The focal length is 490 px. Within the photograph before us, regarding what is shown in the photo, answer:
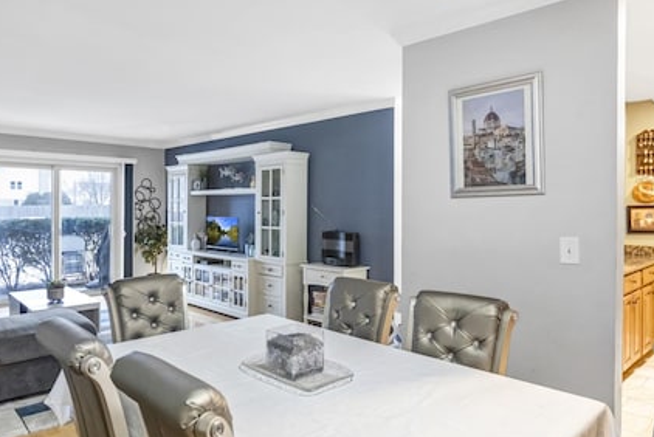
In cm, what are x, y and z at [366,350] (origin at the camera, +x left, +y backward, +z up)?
(-16, -207, -55)

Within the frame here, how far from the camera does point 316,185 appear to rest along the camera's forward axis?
5.44 m

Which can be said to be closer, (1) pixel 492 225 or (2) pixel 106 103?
(1) pixel 492 225

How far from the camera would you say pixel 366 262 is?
16.3ft

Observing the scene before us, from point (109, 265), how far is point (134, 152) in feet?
5.70

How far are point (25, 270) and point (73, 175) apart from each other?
144 cm

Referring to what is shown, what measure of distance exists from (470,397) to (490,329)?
0.49 metres

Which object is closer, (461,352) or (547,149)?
(461,352)

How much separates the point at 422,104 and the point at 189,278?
15.3ft

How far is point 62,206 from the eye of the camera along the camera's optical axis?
6.60 metres

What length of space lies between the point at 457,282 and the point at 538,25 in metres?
1.35

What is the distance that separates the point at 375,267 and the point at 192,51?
268cm

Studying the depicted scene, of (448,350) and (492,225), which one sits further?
(492,225)

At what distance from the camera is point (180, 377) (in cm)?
106

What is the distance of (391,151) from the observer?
189 inches

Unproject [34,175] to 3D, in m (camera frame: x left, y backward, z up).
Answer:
(3.95, -6.34, 0.57)

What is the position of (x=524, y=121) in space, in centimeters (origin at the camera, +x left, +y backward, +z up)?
(-96, -250, 47)

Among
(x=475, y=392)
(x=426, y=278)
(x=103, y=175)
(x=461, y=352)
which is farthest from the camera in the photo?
(x=103, y=175)

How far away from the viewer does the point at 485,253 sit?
8.72ft

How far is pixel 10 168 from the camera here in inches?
241

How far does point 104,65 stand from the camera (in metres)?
3.46

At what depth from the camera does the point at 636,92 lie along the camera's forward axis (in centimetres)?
457

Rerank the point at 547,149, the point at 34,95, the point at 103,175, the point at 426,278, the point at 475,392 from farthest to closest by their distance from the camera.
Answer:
1. the point at 103,175
2. the point at 34,95
3. the point at 426,278
4. the point at 547,149
5. the point at 475,392
